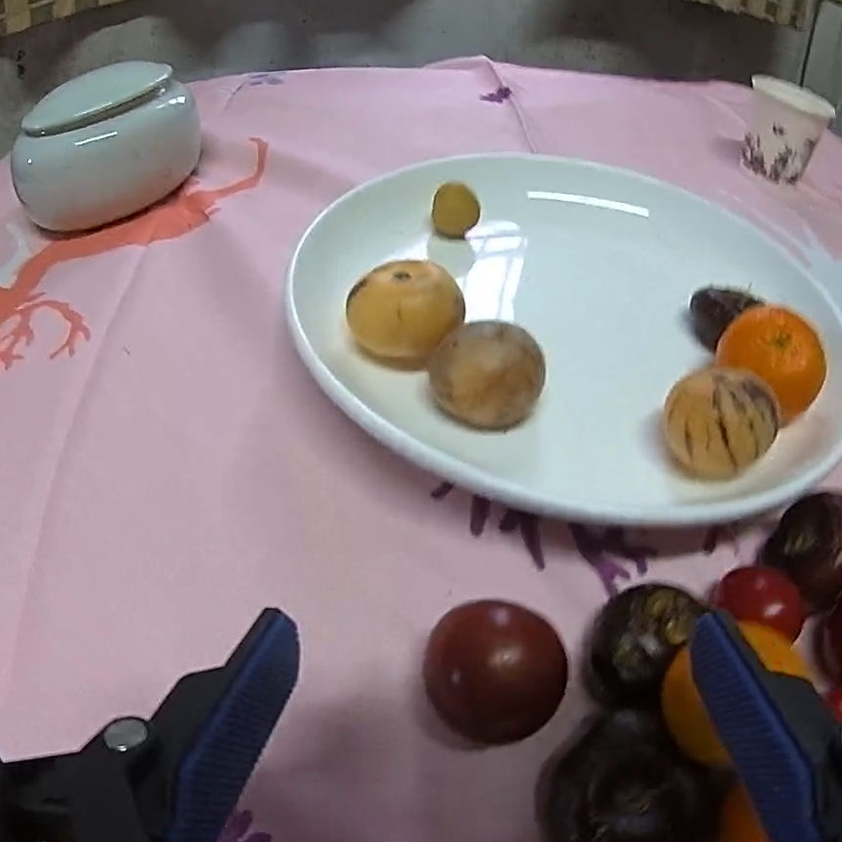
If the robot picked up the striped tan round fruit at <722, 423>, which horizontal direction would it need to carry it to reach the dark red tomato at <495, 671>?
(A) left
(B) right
(A)
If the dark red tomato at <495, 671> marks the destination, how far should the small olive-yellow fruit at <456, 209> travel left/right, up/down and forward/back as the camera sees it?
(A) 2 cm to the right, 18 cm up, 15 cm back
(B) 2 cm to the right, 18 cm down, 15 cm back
(B)
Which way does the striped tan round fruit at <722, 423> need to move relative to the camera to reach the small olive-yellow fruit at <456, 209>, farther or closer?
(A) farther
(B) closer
(A)
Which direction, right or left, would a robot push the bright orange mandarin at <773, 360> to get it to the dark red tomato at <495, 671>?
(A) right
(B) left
(B)
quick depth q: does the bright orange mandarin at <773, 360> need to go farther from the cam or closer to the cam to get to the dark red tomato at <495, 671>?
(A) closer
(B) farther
(A)
